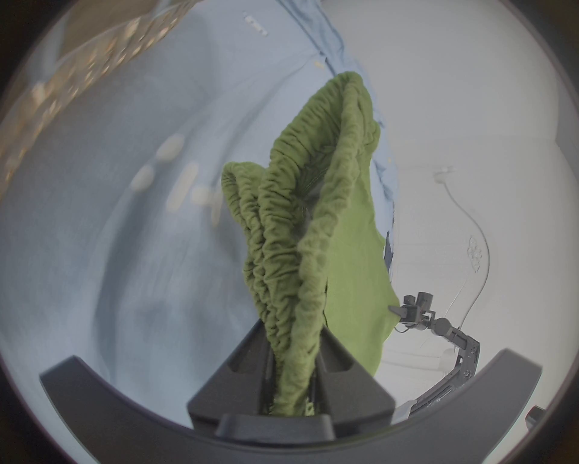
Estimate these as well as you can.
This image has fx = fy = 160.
Operator: The surface at (204, 334) closer than 0.03m to the lens?
(1) Yes (2) No
Robot: 2
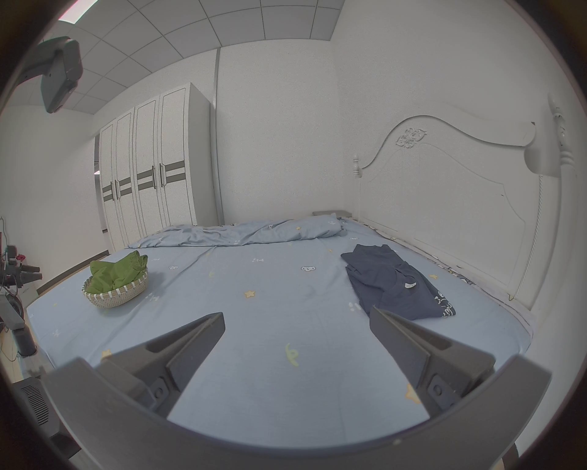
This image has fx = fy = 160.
Operator: The surface at (273, 331) closer than 0.18m to the lens?
(1) No (2) Yes
Robot: 1
